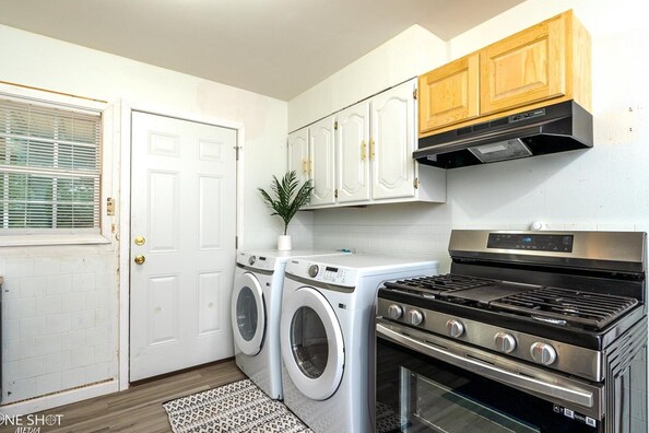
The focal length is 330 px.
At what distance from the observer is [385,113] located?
2174 millimetres

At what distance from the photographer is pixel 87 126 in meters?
2.35

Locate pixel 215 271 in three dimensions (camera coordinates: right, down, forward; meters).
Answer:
(-0.94, 0.48, 2.84)

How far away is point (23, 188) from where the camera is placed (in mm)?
2132

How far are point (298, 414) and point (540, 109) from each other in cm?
207

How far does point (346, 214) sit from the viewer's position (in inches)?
119

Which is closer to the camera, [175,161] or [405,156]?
[405,156]

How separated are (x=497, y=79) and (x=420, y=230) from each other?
1.08m

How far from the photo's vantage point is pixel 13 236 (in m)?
2.09

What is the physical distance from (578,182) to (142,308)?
9.50 feet

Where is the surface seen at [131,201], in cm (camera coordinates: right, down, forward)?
(-144, -11, 247)

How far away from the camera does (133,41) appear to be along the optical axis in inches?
88.5

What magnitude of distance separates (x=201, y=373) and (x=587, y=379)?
8.50 ft

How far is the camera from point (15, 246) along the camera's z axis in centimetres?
207

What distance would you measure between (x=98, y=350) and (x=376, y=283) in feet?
6.79

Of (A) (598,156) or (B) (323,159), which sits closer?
(A) (598,156)

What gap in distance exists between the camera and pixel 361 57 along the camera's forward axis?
2.43m

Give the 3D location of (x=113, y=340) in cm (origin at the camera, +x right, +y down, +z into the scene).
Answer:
(-154, 90, 239)

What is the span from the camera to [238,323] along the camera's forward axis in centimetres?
261

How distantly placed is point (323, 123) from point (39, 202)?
208cm

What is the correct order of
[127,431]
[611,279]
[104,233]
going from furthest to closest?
[104,233]
[127,431]
[611,279]

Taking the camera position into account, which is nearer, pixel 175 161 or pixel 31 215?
pixel 31 215

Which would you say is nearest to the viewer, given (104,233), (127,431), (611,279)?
(611,279)
